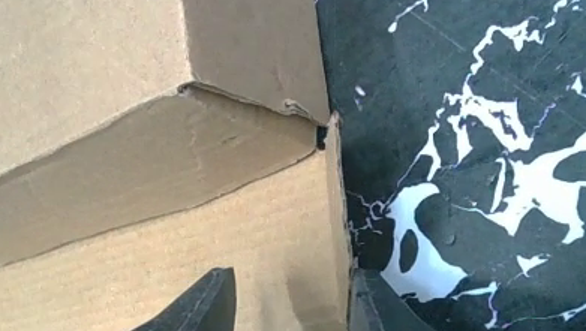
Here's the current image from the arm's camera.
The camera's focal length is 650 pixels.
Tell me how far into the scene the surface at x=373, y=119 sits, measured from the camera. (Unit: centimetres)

Approximately 16.4 cm.

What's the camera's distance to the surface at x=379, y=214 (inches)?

Approximately 6.3 in.

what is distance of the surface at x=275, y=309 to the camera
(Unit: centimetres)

Approximately 16.9 cm.

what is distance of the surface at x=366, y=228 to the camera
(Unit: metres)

Approximately 0.161 m.

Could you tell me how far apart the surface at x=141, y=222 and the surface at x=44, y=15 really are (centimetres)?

Approximately 6.7 cm.

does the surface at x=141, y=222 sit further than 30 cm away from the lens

No.

